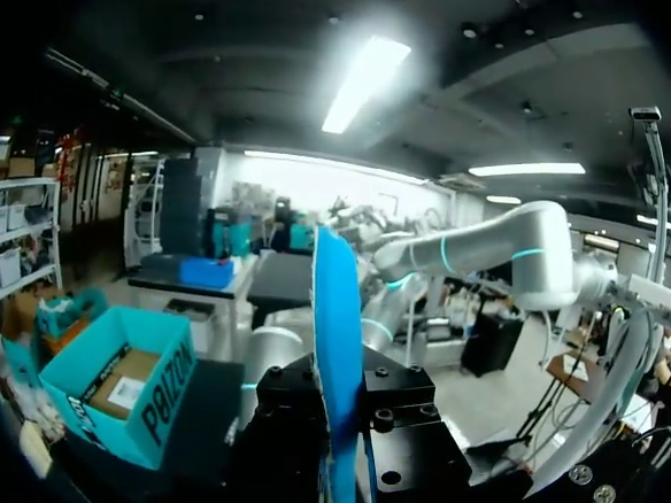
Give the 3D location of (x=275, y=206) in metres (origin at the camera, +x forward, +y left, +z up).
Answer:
(4.374, 1.120, 0.845)

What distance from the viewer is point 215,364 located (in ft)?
2.010

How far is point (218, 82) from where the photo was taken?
2746 mm

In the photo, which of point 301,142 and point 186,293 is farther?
point 301,142

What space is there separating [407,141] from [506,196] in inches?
118.01

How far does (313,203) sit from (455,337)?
12.330 feet

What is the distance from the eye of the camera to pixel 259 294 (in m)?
1.265

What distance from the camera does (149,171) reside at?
138.42 inches

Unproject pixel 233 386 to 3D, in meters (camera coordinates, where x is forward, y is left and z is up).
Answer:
(0.544, 0.280, -0.361)

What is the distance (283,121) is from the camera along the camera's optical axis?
4.184m

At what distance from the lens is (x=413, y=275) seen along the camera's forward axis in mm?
637

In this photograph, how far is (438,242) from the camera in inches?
20.21

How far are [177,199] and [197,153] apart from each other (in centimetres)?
360.5

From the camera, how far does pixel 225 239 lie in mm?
1880

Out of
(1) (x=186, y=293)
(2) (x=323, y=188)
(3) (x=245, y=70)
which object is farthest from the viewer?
(2) (x=323, y=188)

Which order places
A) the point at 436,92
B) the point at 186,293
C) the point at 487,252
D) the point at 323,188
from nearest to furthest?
the point at 487,252
the point at 186,293
the point at 436,92
the point at 323,188

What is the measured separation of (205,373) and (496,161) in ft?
17.165

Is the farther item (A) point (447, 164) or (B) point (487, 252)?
(A) point (447, 164)

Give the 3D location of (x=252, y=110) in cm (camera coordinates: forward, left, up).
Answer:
(377.4, 155.8, 261.3)

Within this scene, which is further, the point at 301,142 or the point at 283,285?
the point at 301,142

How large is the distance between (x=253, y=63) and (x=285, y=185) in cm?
266.0

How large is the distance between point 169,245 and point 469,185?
18.547ft

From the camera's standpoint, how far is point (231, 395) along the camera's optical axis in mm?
505
